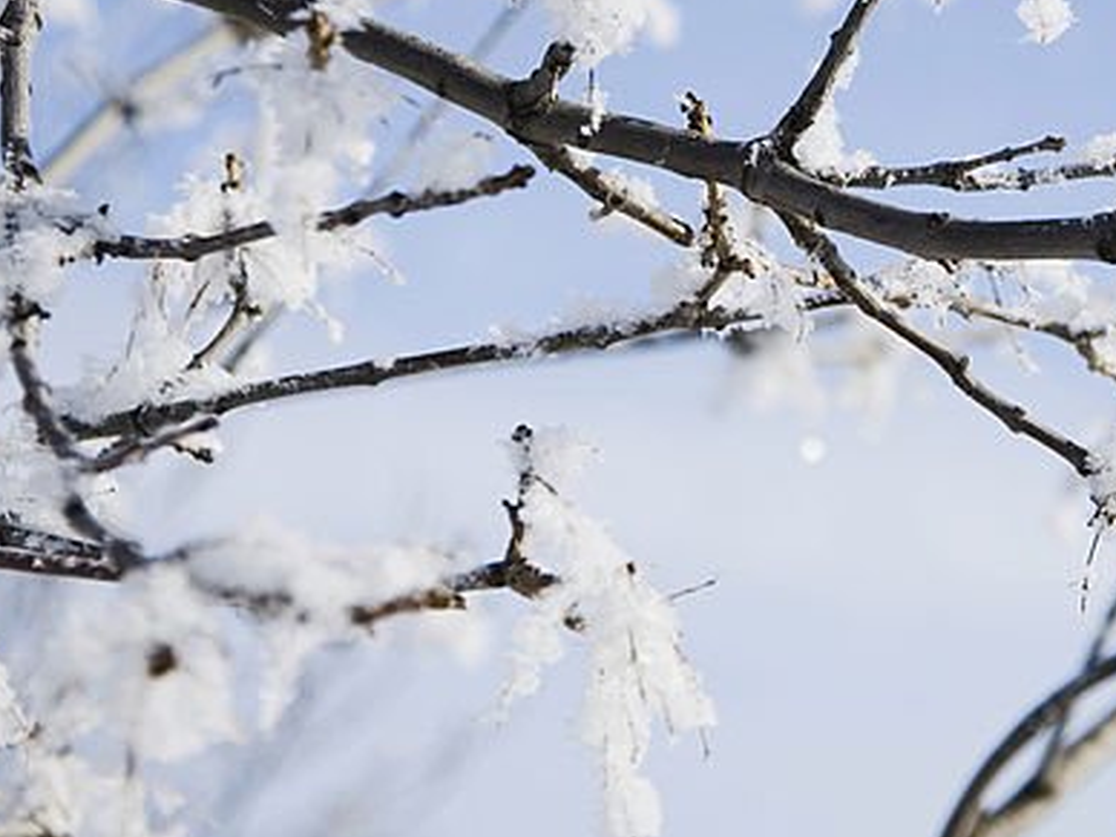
- How far from the spot at (343, 73) is the frost crystal seen at (608, 637)?
1: 3.8 inches
2: 7.6 inches
3: 15.1 inches
- 1
- Given 10 inches, is the frost crystal seen at (608, 637) nearer the camera than that?
1: Yes
2: No
- 2
- the camera and the spot at (343, 73) less than 8.3 inches apart?
1: Yes
2: No
- 2
